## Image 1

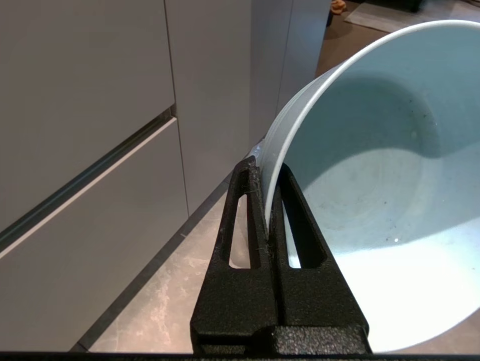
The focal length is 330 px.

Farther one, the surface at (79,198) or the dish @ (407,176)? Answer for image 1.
The surface at (79,198) is deeper.
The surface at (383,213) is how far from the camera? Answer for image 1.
216mm.
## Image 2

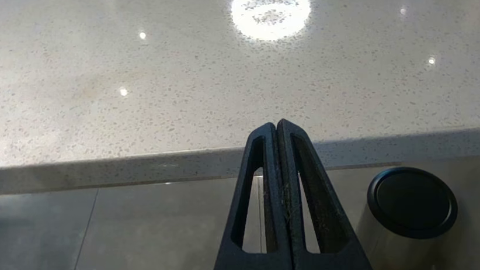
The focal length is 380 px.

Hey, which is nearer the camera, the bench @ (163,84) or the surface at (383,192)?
Looks like the bench @ (163,84).
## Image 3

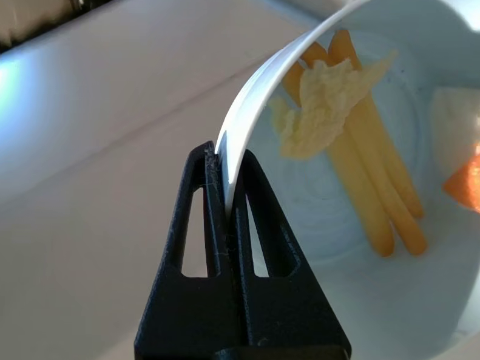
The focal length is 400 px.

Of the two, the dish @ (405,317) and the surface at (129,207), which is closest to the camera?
The dish @ (405,317) is in front.
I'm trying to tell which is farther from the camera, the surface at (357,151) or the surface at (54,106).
The surface at (54,106), I'd say.
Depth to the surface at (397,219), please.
It's about 192mm away.
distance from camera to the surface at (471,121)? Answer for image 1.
That's 178mm.
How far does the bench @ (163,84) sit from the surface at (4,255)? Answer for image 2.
Around 1156mm, point to point.
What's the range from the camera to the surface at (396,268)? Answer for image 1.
The surface at (396,268) sits about 201mm away.
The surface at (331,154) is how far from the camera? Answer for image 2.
Maybe 337mm.
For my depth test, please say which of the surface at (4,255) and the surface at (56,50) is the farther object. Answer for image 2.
The surface at (4,255) is farther.
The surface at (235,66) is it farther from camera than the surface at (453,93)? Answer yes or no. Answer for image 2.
Yes
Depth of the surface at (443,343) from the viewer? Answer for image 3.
It's about 176mm away.
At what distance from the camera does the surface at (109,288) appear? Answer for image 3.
Maybe 357mm.
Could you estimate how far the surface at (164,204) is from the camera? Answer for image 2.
1294mm or so.
